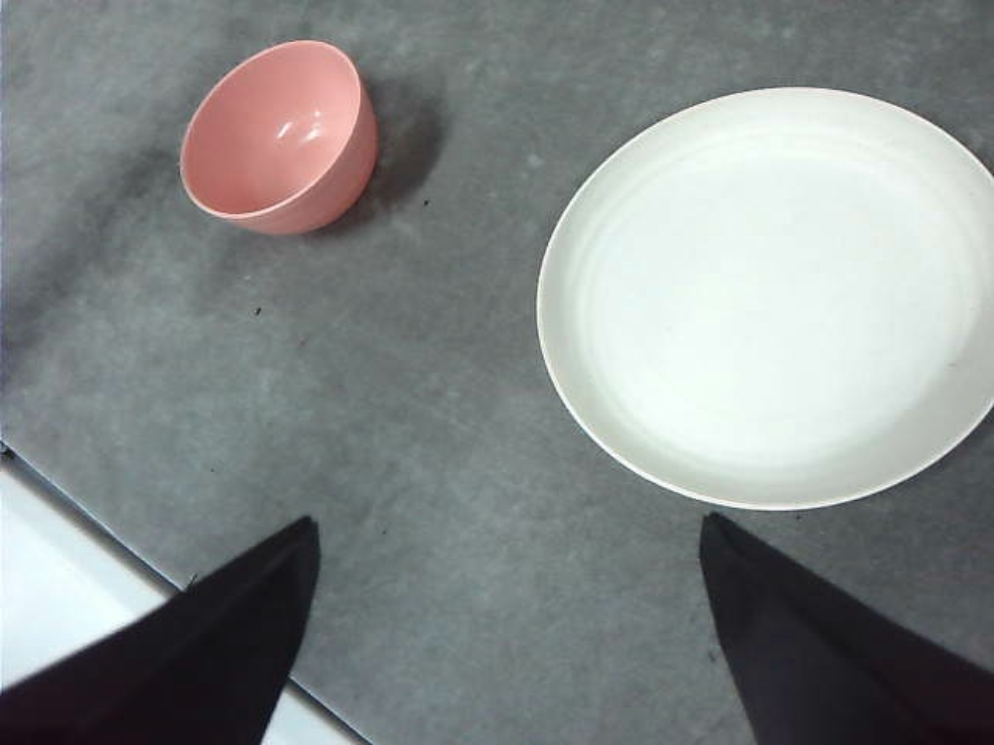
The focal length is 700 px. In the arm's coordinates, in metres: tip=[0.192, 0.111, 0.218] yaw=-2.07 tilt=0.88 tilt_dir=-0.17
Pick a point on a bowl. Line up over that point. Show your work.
Bowl: at (277, 155)
Where the gripper would land: (682, 635)
Error right in the picture ≈ -0.221 m
Error up in the picture ≈ 0.288 m
Picture right, in the arm's axes = (cos(yaw), sin(yaw)) = (cos(-2.07), sin(-2.07)) = (-0.479, -0.878)
Picture up, in the arm's axes = (-sin(yaw), cos(yaw)) = (0.878, -0.479)
Move = error right · picture right + error up · picture up = -0.221 · (-0.479, -0.878) + 0.288 · (0.878, -0.479) = (0.359, 0.056) m
Target = tip + move = (0.192, 0.111) + (0.359, 0.056) = (0.551, 0.167) m
Length of the move = √(0.359² + 0.056²) = 0.363 m
Lined up already (within 0.02 m)? 0.363 ≥ 0.02, so no
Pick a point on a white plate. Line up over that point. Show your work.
White plate: at (768, 301)
Where the gripper would land: (682, 635)
Error right in the picture ≈ 0.054 m
Error up in the picture ≈ 0.142 m
Picture right, in the arm's axes = (cos(yaw), sin(yaw)) = (cos(-2.07), sin(-2.07)) = (-0.479, -0.878)
Picture up, in the arm's axes = (-sin(yaw), cos(yaw)) = (0.878, -0.479)
Move = error right · picture right + error up · picture up = 0.054 · (-0.479, -0.878) + 0.142 · (0.878, -0.479) = (0.099, -0.115) m
Target = tip + move = (0.192, 0.111) + (0.099, -0.115) = (0.291, -0.004) m
Length of the move = √(0.099² + (-0.115)²) = 0.152 m
Lined up already (within 0.02 m)? 0.152 ≥ 0.02, so no
